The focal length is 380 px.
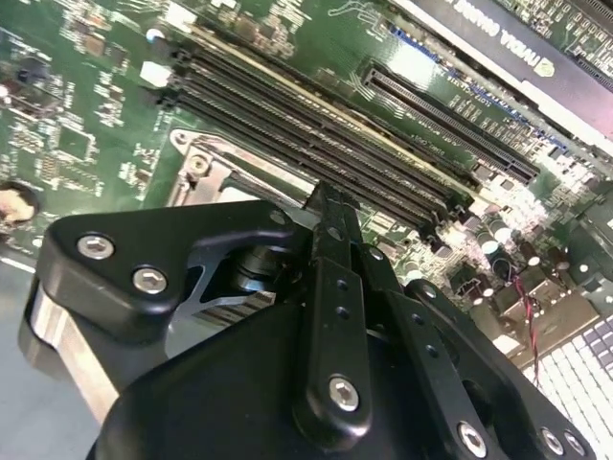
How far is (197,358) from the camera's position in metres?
0.065

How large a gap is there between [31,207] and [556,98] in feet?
0.760

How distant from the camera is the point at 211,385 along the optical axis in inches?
2.39

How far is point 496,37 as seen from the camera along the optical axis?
0.084 m

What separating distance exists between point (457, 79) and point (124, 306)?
14.9cm

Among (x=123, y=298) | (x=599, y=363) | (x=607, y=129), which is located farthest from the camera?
(x=599, y=363)

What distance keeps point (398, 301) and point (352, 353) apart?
0.093 feet

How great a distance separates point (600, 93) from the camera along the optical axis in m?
0.089

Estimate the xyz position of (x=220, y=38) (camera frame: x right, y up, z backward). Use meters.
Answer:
(-0.033, 0.075, -0.149)

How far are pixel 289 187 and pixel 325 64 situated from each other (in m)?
0.058

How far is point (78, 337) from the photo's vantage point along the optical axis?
0.216 ft

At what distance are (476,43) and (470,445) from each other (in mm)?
81

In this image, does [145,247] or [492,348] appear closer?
[145,247]

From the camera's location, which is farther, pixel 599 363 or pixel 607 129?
pixel 599 363

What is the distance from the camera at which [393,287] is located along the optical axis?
10.9 cm

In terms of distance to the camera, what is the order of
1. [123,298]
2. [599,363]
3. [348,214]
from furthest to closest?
[599,363] → [348,214] → [123,298]

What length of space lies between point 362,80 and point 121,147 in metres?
0.117

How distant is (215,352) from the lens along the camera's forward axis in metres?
0.067

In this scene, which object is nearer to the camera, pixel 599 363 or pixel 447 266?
pixel 599 363

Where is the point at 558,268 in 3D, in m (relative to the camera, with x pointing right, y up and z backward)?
(0.131, -0.021, -0.194)

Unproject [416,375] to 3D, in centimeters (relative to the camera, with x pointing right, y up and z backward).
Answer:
(2.2, -2.9, -7.5)

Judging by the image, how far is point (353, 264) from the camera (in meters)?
0.119

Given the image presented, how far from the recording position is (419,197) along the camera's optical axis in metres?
0.183
